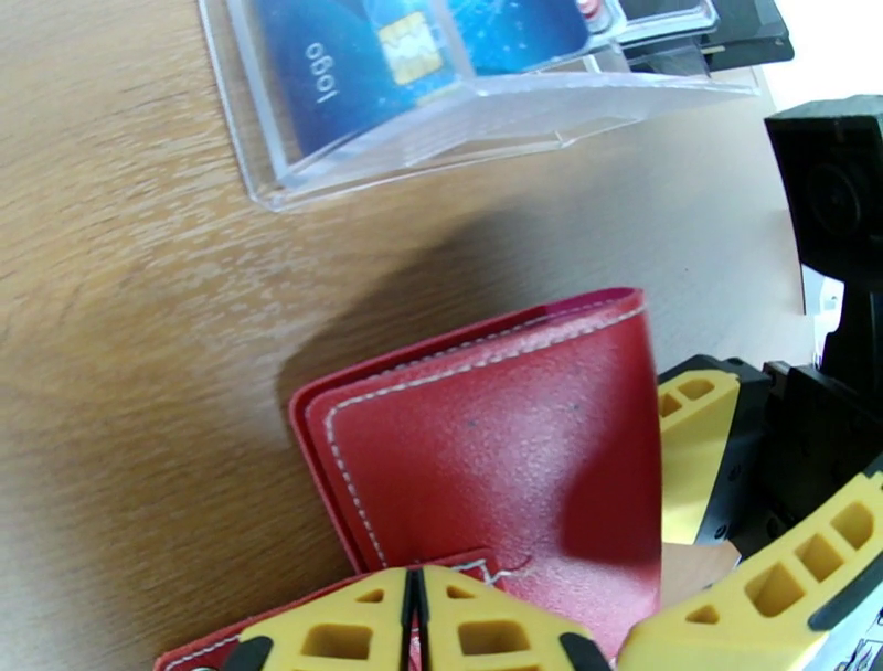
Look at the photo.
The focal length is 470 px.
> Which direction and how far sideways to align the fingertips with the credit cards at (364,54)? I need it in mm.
11 mm to the left
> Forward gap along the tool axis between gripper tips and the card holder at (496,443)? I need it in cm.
1.1 cm
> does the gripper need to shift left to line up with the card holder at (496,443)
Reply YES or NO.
NO
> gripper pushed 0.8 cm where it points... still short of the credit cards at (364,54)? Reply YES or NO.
YES
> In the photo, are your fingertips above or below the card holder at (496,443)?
below
